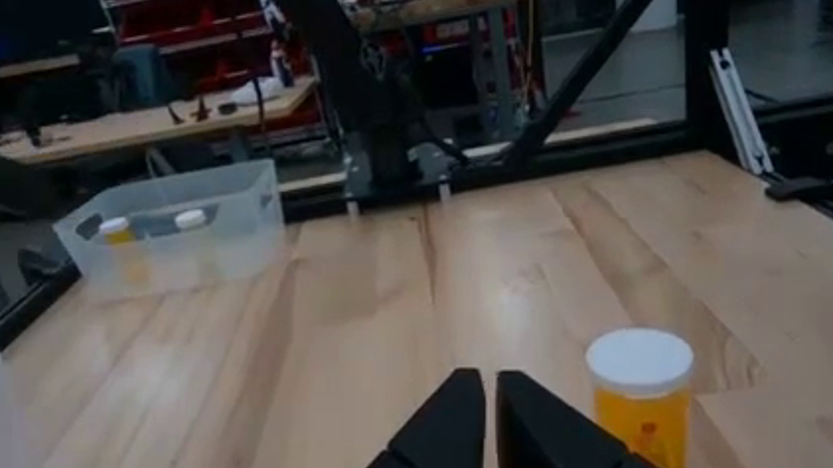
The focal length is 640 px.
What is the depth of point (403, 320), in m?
0.49
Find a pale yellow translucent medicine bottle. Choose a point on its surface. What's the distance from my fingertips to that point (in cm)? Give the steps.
Where the fingertips would meet: at (500, 406), depth ≈ 11.0 cm
Pale yellow translucent medicine bottle: at (640, 358), depth ≈ 28.4 cm
Ahead = object depth - fingertip depth = 28.4 - 11.0 = 17.4 cm
Right of the fingertips ≈ 7.8 cm
Down from the fingertips ≈ 0.9 cm
Straight-line distance = √(ahead² + right² + down²) = √(17.4² + 7.8² + 0.9²) = 19.1 cm
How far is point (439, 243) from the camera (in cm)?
61.7
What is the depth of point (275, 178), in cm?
68.0
